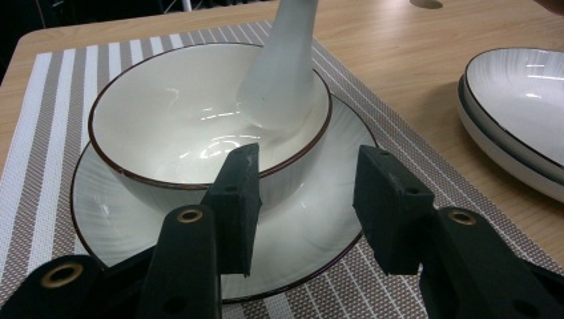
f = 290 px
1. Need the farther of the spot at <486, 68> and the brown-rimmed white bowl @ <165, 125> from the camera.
the spot at <486, 68>
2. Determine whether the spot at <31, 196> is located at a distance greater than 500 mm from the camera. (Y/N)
N
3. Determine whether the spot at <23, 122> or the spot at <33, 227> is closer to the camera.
the spot at <33, 227>
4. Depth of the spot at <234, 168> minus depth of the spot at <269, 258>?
-73 mm
